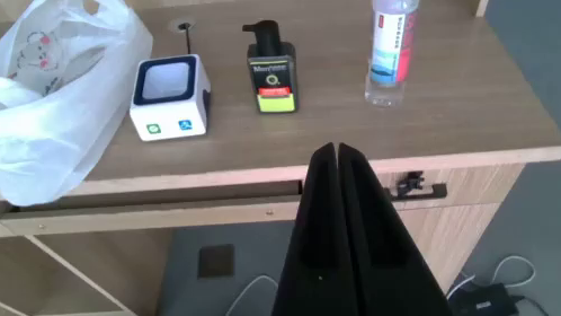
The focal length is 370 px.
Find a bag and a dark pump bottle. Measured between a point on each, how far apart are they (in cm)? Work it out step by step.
Bag: pixel (42, 80), depth ≈ 58.0 cm
Dark pump bottle: pixel (272, 69), depth ≈ 50.3 cm
Gap in the image plane ≈ 37.4 cm
Depth gap = 58.0 - 50.3 = 7.7 cm
Straight-line distance = √(gap in the image plane² + depth gap²) = √(37.4² + 7.7²) = 38.2 cm
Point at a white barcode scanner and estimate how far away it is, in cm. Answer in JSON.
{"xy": [170, 97], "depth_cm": 50.9}
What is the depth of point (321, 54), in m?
0.643
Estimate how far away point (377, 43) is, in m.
0.480
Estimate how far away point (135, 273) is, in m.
1.005
